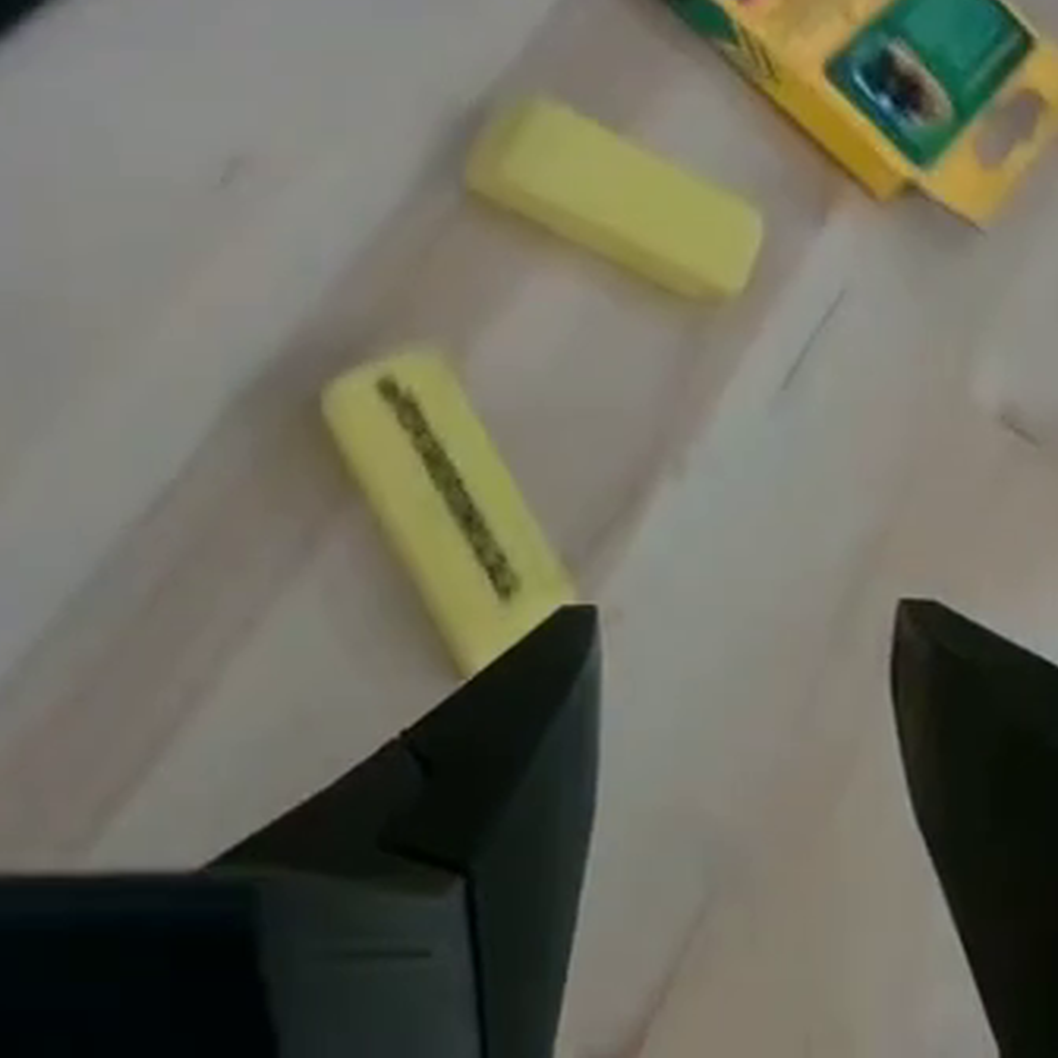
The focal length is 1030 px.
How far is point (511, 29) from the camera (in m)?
0.214
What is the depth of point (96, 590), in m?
0.159
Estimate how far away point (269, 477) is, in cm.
17.3
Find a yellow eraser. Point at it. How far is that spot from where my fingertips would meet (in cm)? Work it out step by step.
Where the fingertips would meet: pixel (768, 656), depth ≈ 10.9 cm
Yellow eraser: pixel (606, 193), depth ≈ 19.7 cm
Forward = object depth - fingertip depth = 19.7 - 10.9 = 8.8 cm
Right of the fingertips ≈ -2.3 cm
Down from the fingertips ≈ -7.4 cm
Total distance = √(forward² + right² + down²) = √(8.8² + (-2.3)² + (-7.4)²) = 11.7 cm
